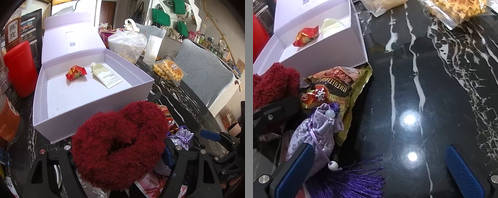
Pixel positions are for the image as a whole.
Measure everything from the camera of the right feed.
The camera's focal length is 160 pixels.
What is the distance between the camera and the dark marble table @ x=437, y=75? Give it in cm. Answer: about 17.1 cm
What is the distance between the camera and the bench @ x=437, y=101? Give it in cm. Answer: about 15.1 cm
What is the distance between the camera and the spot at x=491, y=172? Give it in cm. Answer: about 9.5 cm
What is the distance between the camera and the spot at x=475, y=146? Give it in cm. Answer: about 11.3 cm
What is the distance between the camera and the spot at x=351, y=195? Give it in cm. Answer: about 12.1 cm
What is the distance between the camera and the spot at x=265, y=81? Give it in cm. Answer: about 13.4 cm
